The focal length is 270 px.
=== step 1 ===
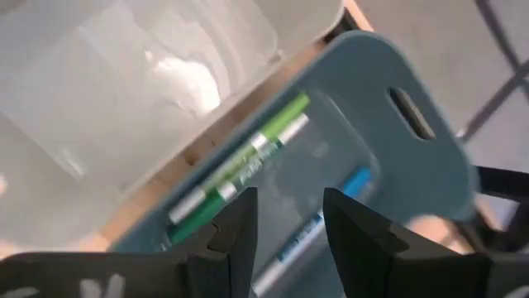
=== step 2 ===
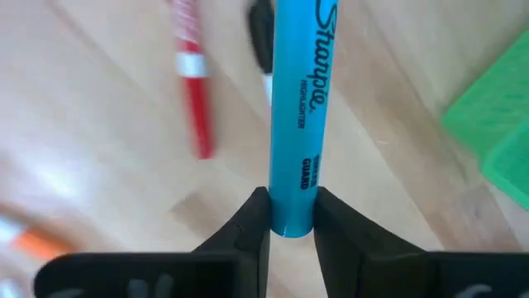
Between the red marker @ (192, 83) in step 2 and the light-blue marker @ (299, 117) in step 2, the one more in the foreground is the light-blue marker.
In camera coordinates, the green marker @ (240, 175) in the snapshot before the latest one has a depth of 20 centimeters.
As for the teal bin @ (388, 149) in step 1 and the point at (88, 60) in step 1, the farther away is the teal bin @ (388, 149) in step 1.
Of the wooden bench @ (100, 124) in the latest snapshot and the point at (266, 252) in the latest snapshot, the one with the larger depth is the wooden bench @ (100, 124) in the latest snapshot.
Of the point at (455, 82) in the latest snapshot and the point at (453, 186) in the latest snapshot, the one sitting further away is the point at (453, 186) in the latest snapshot.
